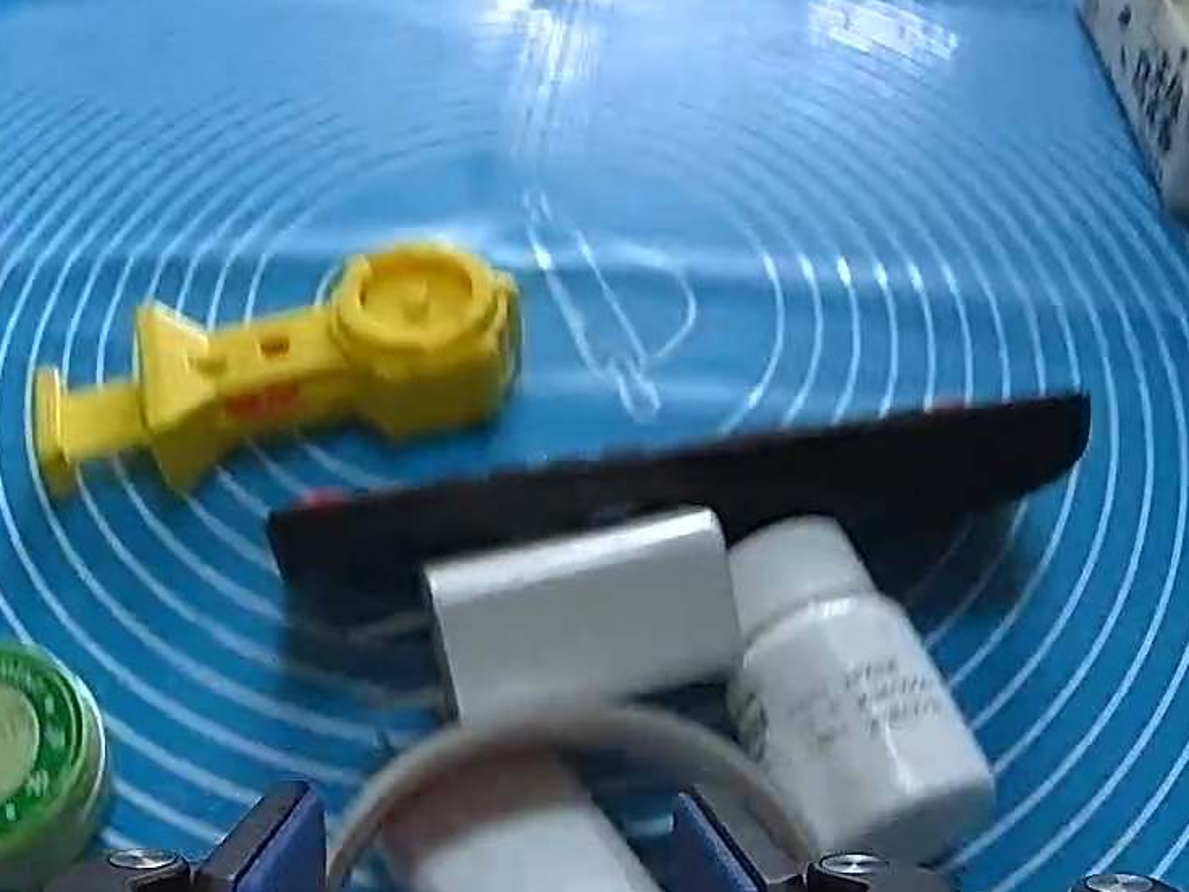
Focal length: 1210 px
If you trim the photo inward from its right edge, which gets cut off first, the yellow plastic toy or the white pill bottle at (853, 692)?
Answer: the white pill bottle
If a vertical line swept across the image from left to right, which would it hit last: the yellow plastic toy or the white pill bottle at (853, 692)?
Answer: the white pill bottle
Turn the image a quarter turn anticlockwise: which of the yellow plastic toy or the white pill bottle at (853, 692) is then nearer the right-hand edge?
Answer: the white pill bottle
